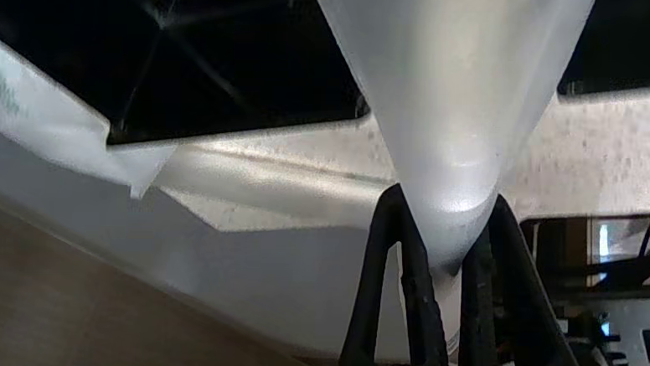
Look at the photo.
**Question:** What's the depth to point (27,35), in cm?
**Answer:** 14.6 cm.

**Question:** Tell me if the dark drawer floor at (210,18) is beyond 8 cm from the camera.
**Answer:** Yes.

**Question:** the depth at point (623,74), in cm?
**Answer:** 9.8 cm.

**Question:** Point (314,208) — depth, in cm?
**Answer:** 26.6 cm.

